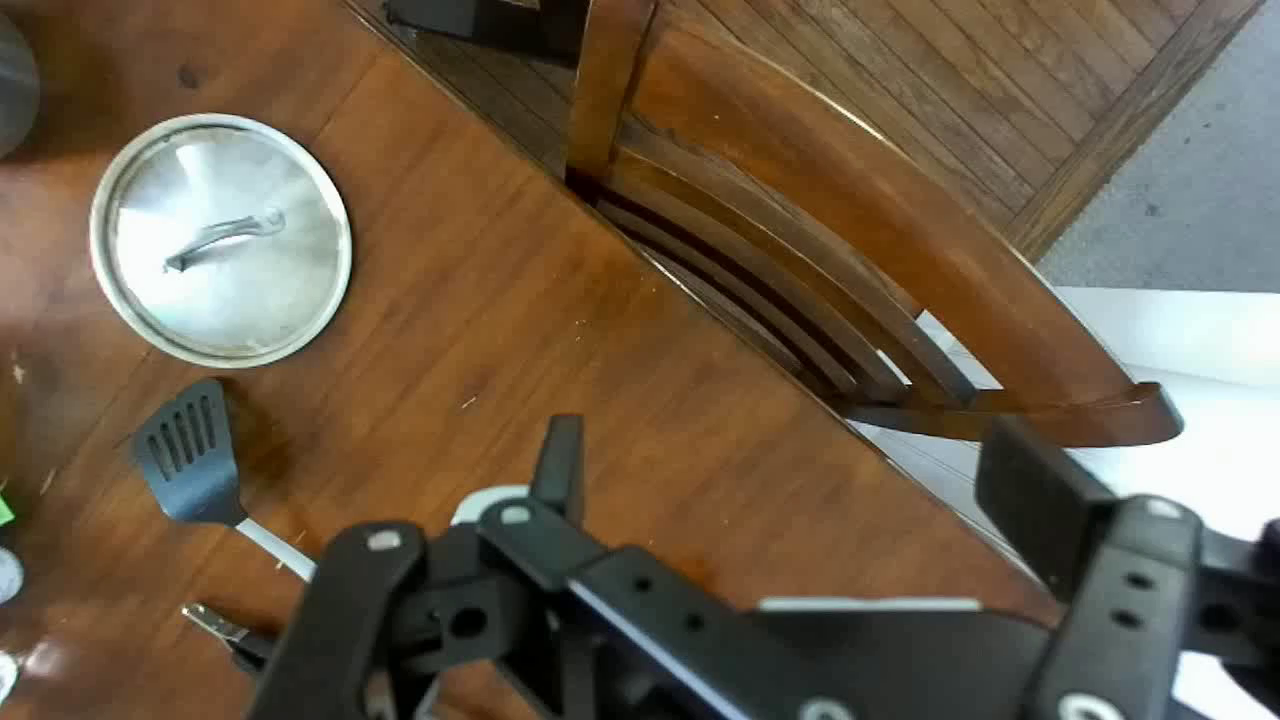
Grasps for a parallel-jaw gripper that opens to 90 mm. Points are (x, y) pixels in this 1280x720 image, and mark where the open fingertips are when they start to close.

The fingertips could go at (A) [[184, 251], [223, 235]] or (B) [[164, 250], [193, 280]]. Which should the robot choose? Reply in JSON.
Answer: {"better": "B", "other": "too_narrow"}

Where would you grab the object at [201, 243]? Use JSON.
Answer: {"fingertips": [[190, 225], [217, 261]]}

